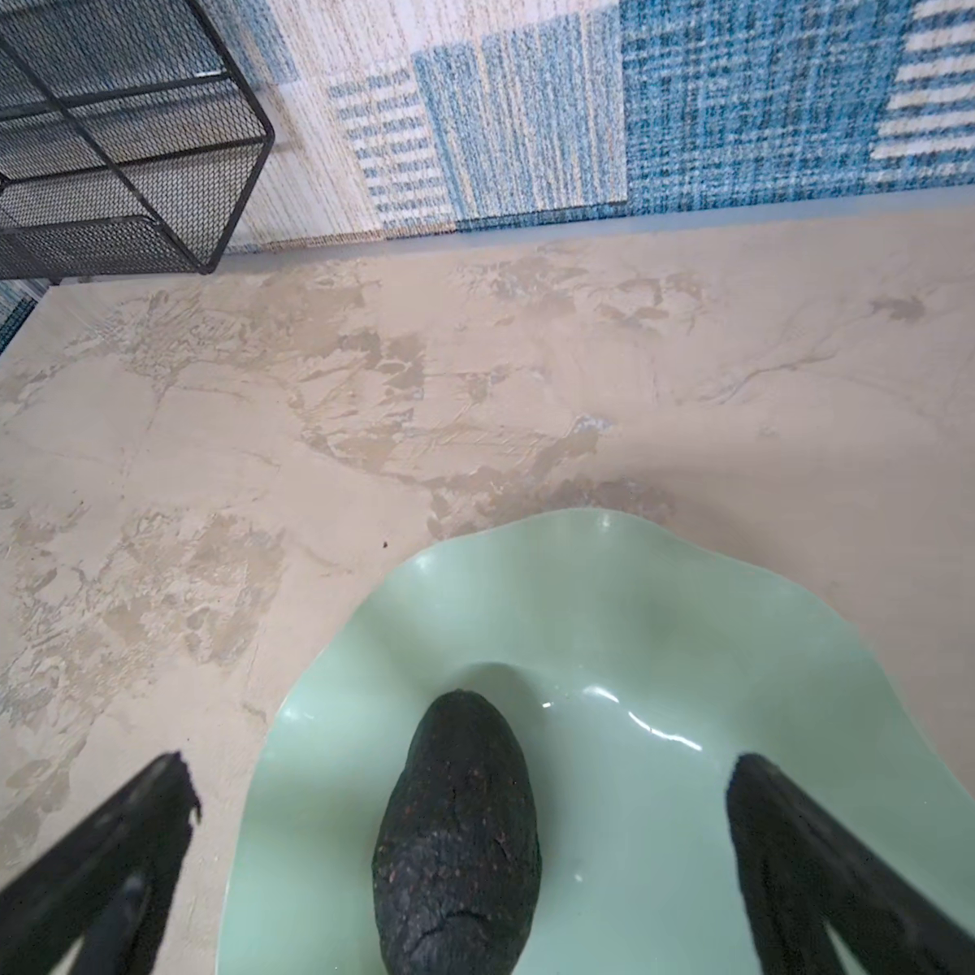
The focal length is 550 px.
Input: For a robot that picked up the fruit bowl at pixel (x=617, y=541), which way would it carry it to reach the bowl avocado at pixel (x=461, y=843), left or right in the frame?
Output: left
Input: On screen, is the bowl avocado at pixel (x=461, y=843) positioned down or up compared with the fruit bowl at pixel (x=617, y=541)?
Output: down
